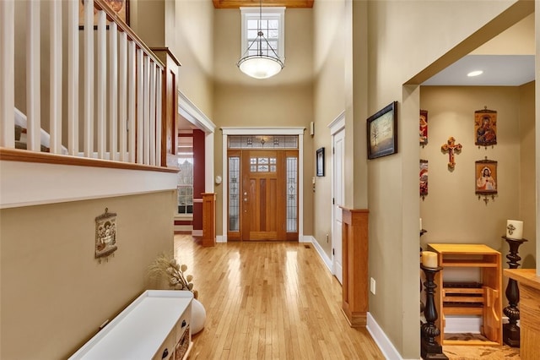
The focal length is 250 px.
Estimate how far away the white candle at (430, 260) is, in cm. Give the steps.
Endpoints: (429, 251), (429, 267)
Real size ≈ 14.0 cm
Size in pixels = 267 - 251 = 16 px
Distance from the camera = focal length · real size / size in pixels = 250 · 14.0 / 16 = 218.8 cm
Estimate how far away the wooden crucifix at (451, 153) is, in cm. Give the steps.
Endpoints: (459, 142), (448, 169)
Real size ≈ 30.1 cm
Size in pixels = √((459 - 448)² + (169 - 142)²) = 29 px
Distance from the camera = focal length · real size / size in pixels = 250 · 30.1 / 29 = 259.5 cm
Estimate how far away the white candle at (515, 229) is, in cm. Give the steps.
Endpoints: (514, 219), (514, 239)
Real size ≈ 19.2 cm
Size in pixels = 239 - 219 = 20 px
Distance from the camera = focal length · real size / size in pixels = 250 · 19.2 / 20 = 240.0 cm
